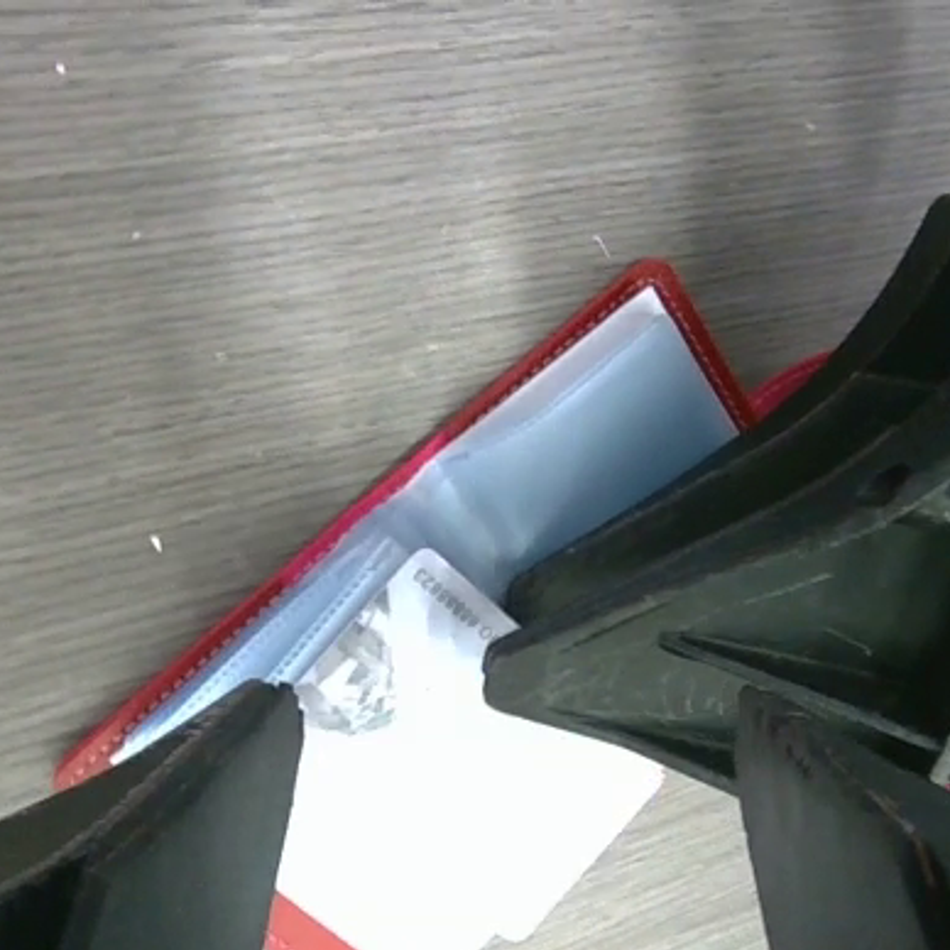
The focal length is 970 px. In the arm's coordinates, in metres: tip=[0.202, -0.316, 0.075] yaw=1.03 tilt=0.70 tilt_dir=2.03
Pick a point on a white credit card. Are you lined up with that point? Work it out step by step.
White credit card: at (449, 819)
Spot straight below the gripper: (416, 621)
Error right in the image ≈ 0.006 m
Error up in the image ≈ -0.047 m
Image right, in the arm's axes = (cos(yaw), sin(yaw)) = (cos(1.03), sin(1.03)) = (0.515, 0.857)
Image up, in the arm's axes = (-sin(yaw), cos(yaw)) = (-0.857, 0.515)
Move = error right × image right + error up × image up = 0.006 × (0.515, 0.857) + (-0.047) × (-0.857, 0.515) = (0.043, -0.019) m
New position = tip + move = (0.202, -0.316) + (0.043, -0.019) = (0.245, -0.335) m
Distance to move = √(0.043² + (-0.019)²) = 0.047 m
Lined up (within 0.02 m)? 0.047 ≥ 0.02, so no
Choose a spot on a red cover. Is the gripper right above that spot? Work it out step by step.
Red cover: at (302, 943)
Spot straight below the gripper: (416, 621)
Error right in the image ≈ -0.026 m
Error up in the image ≈ -0.076 m
Image right, in the arm's axes = (cos(yaw), sin(yaw)) = (cos(1.03), sin(1.03)) = (0.515, 0.857)
Image up, in the arm's axes = (-sin(yaw), cos(yaw)) = (-0.857, 0.515)
Move = error right × image right + error up × image up = -0.026 × (0.515, 0.857) + (-0.076) × (-0.857, 0.515) = (0.052, -0.061) m
New position = tip + move = (0.202, -0.316) + (0.052, -0.061) = (0.254, -0.377) m
Distance to move = √(0.052² + (-0.061)²) = 0.080 m
Lined up (within 0.02 m)? 0.080 ≥ 0.02, so no
